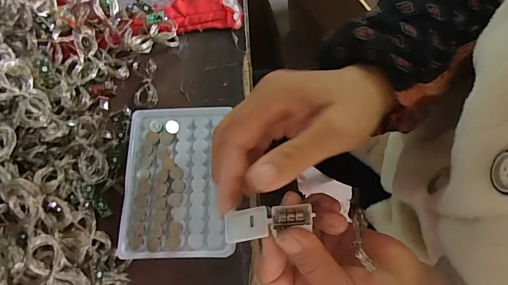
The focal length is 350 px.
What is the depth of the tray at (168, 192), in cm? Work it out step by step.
Opposite edges: (176, 108), (176, 257)
Real size ≈ 13.1 cm
Size in pixels = 257 - 108 = 149 px
Depth = focal length × real size / size in pixels = 350 × 13.1 / 149 = 30.8 cm
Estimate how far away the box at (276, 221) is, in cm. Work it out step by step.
Opposite edges: (225, 228), (314, 214)
Real size ≈ 5.6 cm
Size in pixels = √((314 - 225)² + (228 - 214)²) = 90 px
Depth = focal length × real size / size in pixels = 350 × 5.6 / 90 = 21.8 cm
